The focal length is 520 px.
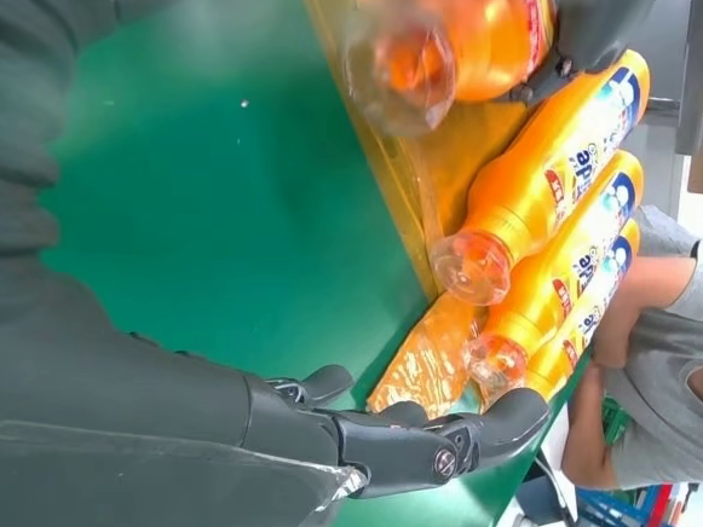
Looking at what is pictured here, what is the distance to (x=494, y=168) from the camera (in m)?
0.400

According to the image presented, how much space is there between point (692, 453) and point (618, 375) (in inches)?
6.28

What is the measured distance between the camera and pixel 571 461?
2.921ft

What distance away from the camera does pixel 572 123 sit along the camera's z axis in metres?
0.407

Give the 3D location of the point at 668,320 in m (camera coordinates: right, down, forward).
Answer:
(0.471, 0.085, 0.720)

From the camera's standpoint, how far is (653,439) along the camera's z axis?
2.617 ft

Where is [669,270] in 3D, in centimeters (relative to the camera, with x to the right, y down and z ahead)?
(44.3, 0.9, 67.6)

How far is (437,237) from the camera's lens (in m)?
0.399

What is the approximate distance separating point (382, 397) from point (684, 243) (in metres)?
0.575

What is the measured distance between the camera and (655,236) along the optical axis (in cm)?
74.5

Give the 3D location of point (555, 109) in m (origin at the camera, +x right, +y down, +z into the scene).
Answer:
(0.168, -0.126, 0.412)

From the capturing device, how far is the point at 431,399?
0.458 meters

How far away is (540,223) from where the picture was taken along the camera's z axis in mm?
387

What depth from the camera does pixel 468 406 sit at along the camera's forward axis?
54.3cm
